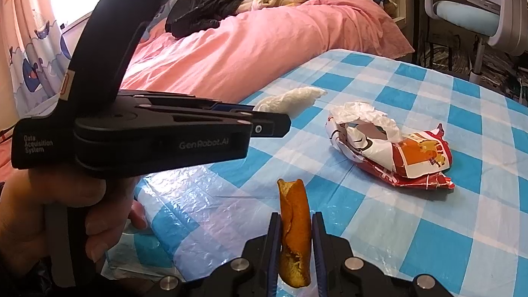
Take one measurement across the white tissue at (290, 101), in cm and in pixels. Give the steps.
Real span ≈ 2.1 cm
Endpoints: (287, 91), (295, 117)
Span in pixels = √((295 − 287)² + (117 − 91)²) = 27 px
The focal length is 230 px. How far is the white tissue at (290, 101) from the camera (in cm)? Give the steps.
Depth = focal length × real span ÷ span in pixels = 230 × 2.1 ÷ 27 = 17.9 cm
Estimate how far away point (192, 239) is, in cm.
19.0
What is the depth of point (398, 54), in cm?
70.0
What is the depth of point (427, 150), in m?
0.211
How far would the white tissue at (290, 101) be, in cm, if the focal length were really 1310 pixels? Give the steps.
Depth = focal length × real span ÷ span in pixels = 1310 × 2.1 ÷ 27 = 101.9 cm
